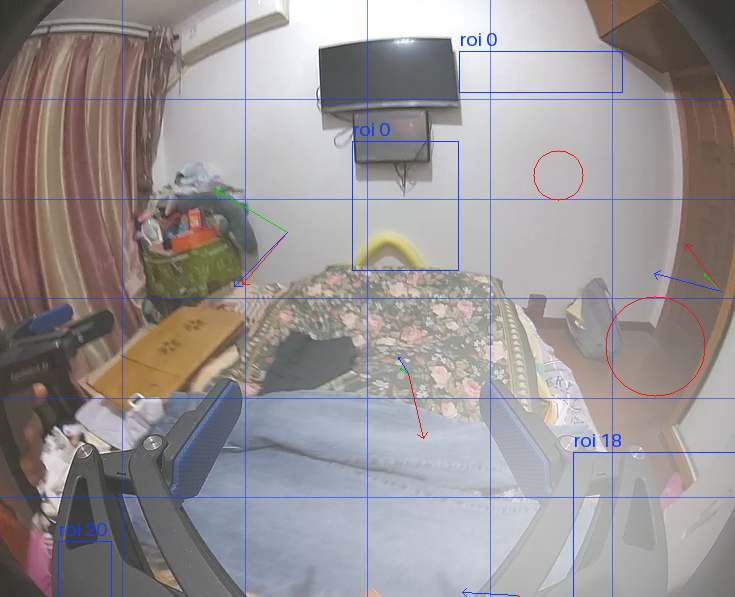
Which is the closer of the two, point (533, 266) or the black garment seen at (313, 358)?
Comparing how far point (533, 266) and the black garment seen at (313, 358) are from the camera, the nearer is the black garment seen at (313, 358).
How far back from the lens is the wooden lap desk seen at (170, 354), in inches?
In camera coordinates, the wooden lap desk seen at (170, 354) has a depth of 27.9 inches.
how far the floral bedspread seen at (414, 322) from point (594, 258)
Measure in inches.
The straight-line distance between the floral bedspread seen at (414, 322) and point (594, 258) is 58.6 inches.
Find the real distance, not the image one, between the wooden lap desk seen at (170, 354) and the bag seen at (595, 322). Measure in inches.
A string stretched from the wooden lap desk seen at (170, 354) to the bag seen at (595, 322) would measure 78.9 inches.
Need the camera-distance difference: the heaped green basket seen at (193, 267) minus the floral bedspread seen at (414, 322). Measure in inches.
From the camera, the heaped green basket seen at (193, 267) is more distant than the floral bedspread seen at (414, 322) by 28.3 inches.
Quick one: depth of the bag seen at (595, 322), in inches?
In camera coordinates, the bag seen at (595, 322) has a depth of 48.2 inches.
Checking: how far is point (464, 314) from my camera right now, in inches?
Point (464, 314) lies at roughly 27.6 inches from the camera.
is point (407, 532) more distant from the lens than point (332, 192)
No
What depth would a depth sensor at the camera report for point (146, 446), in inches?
Looking through the camera, point (146, 446) is about 2.5 inches away.
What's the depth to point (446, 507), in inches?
The camera sees point (446, 507) at a depth of 10.1 inches.
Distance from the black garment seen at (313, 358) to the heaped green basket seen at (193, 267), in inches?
A string stretched from the heaped green basket seen at (193, 267) to the black garment seen at (313, 358) would measure 46.5 inches.
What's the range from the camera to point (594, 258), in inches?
Measured from the camera, point (594, 258) is 51.1 inches away.
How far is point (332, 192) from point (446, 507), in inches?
Point (332, 192) and point (446, 507) are 62.0 inches apart.
